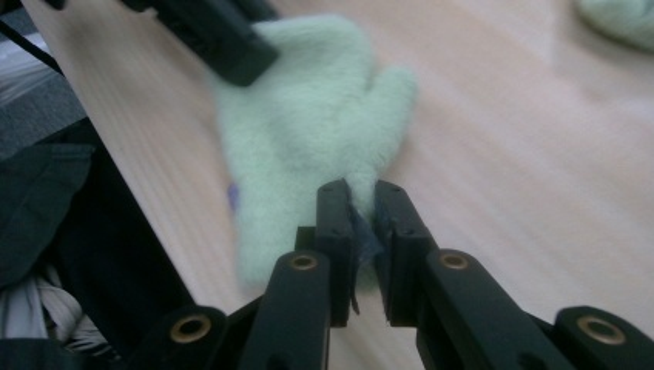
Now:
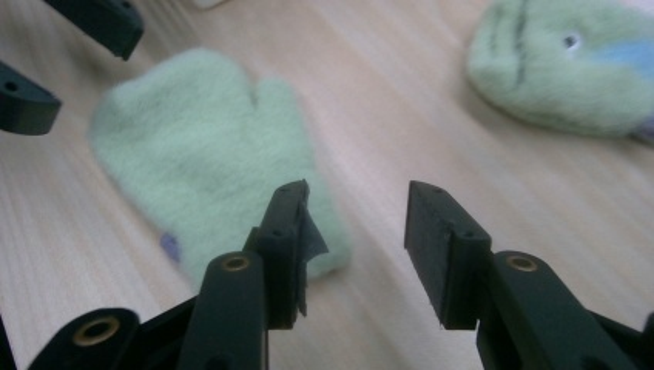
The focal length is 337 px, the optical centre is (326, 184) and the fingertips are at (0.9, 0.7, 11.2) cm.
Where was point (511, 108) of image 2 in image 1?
[638, 36]
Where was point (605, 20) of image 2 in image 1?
out of view
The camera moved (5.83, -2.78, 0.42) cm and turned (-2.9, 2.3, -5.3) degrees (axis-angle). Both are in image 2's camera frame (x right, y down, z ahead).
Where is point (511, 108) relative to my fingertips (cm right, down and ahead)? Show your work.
Same point in image 1: (638, 36)
Lens distortion: small
With the camera's turn undone = (638, 36) rotated by (2.9, -2.3, 5.3) degrees = (633, 50)
Disparity in x = 633 − 511 = 122 px
Pixels from centre = 633 − 326 = 307 px
Depth = (focal length × move right − pixels from centre × move ahead) / disparity = (337 × 5.83 − 307 × 0.42) / 122 = (1964.71 − 128.94) / 122 = 1835.77 / 122 = 15.0 cm
Right of the camera = (x − centre x) × depth / focal length = (511 − 326) × 15.0 / 337 = 8.2 cm
Down from the camera = (y − centre y) × depth / focal length = (108 − 184) × 15.0 / 337 = -3.4 cm
Offset = (right, down, depth) − fingertips = (8.2, -3.4, 15.0) − (0.9, 0.7, 11.2) = (7.3, -4.1, 3.8) cm
Between the fingers? no
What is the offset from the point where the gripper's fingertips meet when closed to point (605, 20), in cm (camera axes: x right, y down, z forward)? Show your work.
Same point in image 1: out of view, so can't triangulate
Depth ≈ 14.8 cm
Right of the camera ≈ 12.4 cm
Down from the camera ≈ -7.3 cm
Offset = (right, down, depth) − fingertips = (12.4, -7.3, 14.8) − (0.9, 0.7, 11.2) = (11.5, -8.0, 3.6) cm
Between the fingers? no
